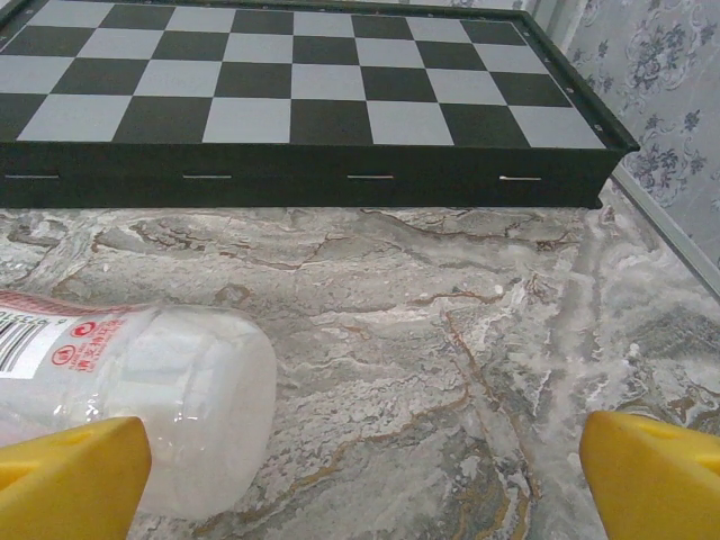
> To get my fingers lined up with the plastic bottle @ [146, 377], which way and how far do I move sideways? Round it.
left by 5 cm
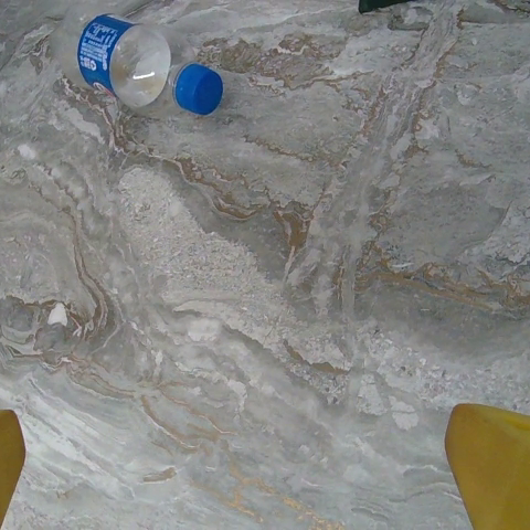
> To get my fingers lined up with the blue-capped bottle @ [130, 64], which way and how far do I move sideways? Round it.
left by 7 cm
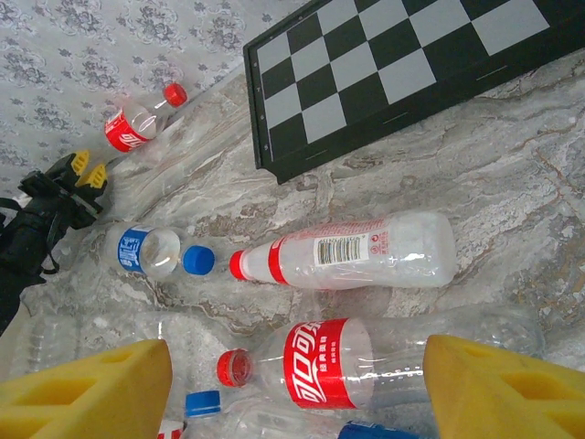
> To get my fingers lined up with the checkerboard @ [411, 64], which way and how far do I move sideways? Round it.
right by 10 cm
